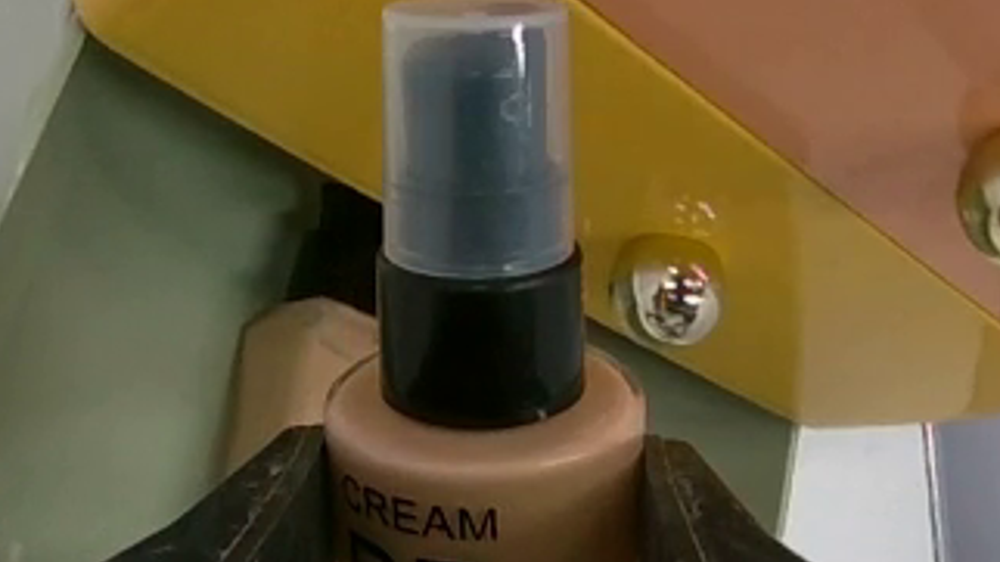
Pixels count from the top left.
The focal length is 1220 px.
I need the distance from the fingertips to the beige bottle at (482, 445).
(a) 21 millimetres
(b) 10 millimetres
(a)
